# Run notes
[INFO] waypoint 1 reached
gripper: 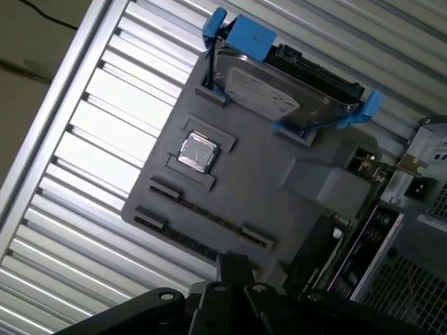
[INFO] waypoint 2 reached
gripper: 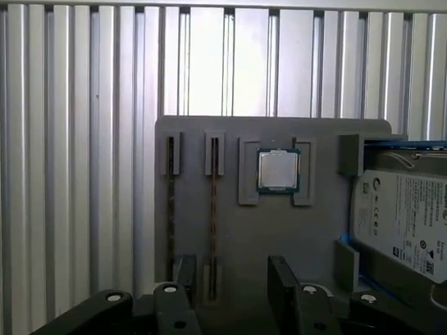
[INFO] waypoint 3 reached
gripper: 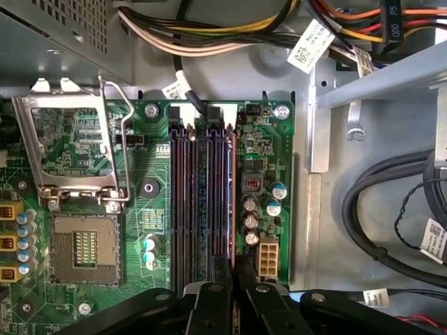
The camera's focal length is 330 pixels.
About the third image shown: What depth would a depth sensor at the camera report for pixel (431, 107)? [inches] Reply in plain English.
The z-distance from the camera to pixel (431, 107) is 7.6 in.
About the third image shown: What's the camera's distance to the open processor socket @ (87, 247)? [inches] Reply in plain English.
Looking through the camera, the open processor socket @ (87, 247) is about 7.3 in away.
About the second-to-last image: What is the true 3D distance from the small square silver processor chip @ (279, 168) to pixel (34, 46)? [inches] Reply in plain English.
The Euclidean distance from the small square silver processor chip @ (279, 168) to pixel (34, 46) measures 9.4 in.
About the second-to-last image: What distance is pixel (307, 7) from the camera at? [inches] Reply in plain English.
Relative to the camera, pixel (307, 7) sits at a depth of 11.2 in.
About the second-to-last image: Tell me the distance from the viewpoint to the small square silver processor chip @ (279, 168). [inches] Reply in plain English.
The small square silver processor chip @ (279, 168) appears at a camera distance of 10.7 in.
